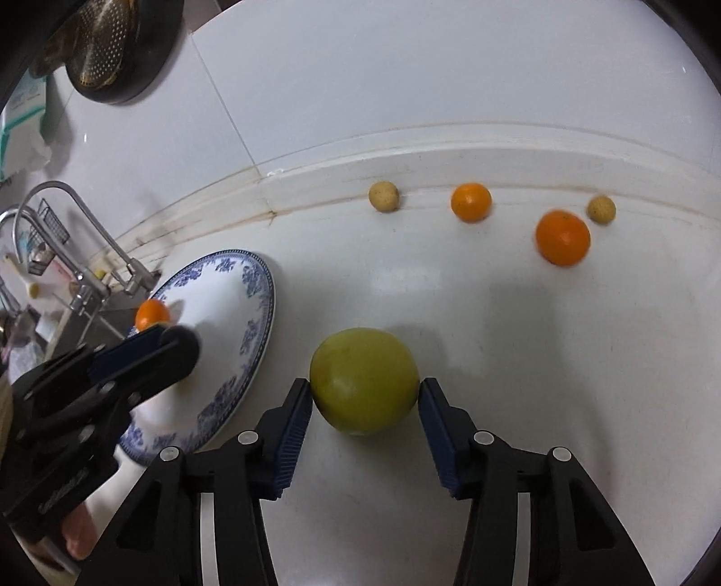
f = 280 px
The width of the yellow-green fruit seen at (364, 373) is 4.4 centimeters.
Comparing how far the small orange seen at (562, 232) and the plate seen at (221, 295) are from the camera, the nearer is the small orange.
